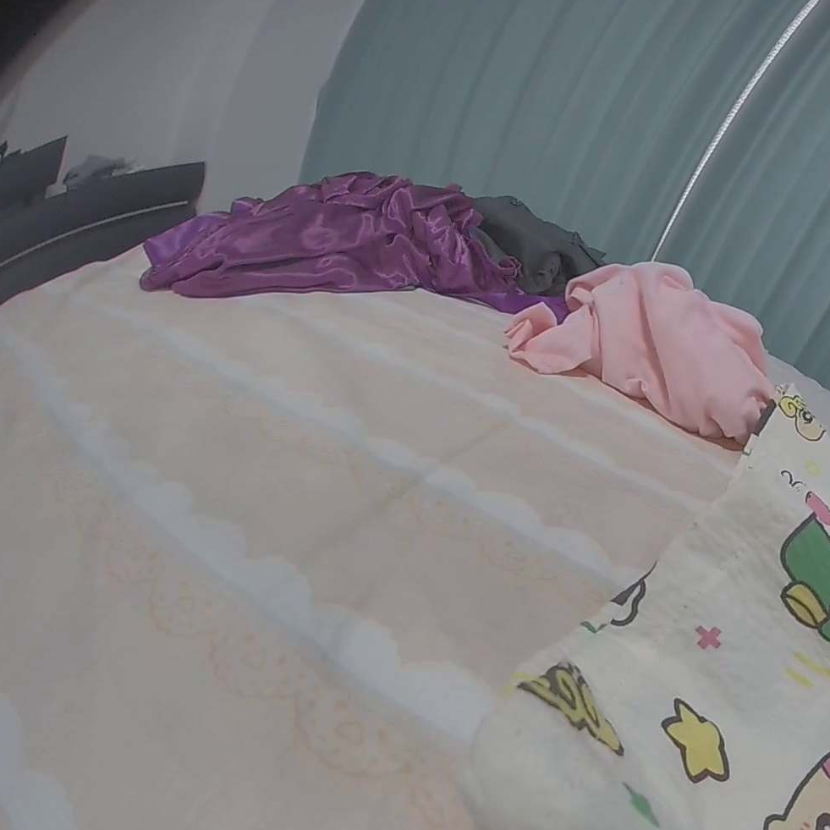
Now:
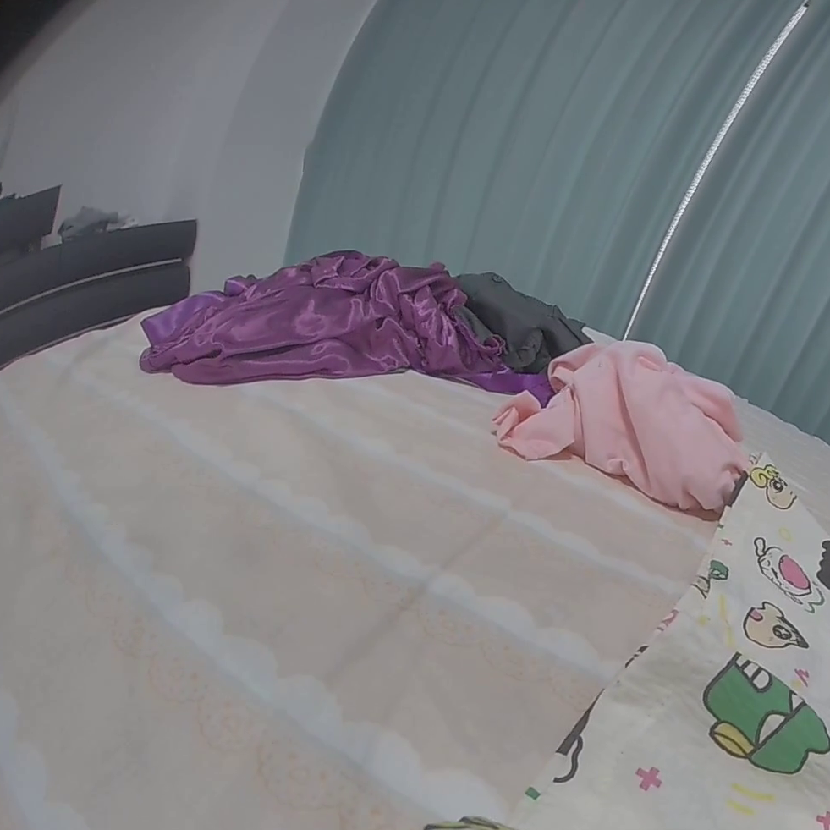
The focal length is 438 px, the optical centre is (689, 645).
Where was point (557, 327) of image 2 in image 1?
[576, 253]
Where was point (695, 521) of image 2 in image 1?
[716, 448]
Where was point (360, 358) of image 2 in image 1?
[368, 273]
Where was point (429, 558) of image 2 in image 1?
[428, 451]
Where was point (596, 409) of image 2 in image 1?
[615, 327]
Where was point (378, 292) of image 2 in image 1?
[390, 209]
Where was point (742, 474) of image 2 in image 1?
[769, 402]
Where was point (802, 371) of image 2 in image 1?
[824, 328]
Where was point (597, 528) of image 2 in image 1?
[613, 441]
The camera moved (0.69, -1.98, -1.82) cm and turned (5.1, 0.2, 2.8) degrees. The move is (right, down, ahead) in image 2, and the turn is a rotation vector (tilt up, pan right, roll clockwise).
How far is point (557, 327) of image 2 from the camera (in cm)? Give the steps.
Same point in image 1: (576, 253)
Lens distortion: too large to triangulate
Depth ≈ 41.6 cm
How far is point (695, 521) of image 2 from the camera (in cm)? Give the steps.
Same point in image 1: (716, 448)
Lens distortion: too large to triangulate
Depth ≈ 31.4 cm
